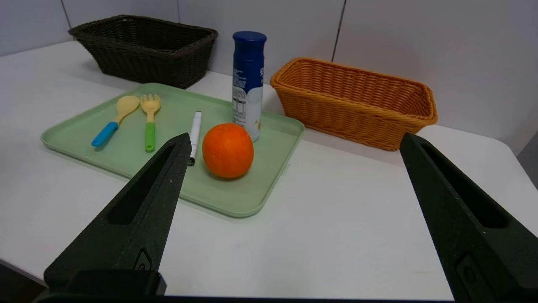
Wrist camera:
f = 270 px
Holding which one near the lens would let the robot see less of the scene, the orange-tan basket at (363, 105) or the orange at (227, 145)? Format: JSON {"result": "the orange-tan basket"}
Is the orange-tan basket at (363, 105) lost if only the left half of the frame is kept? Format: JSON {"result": "yes"}
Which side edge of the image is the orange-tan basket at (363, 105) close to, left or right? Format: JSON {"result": "right"}
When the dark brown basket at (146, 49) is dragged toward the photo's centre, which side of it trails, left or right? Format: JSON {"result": "left"}
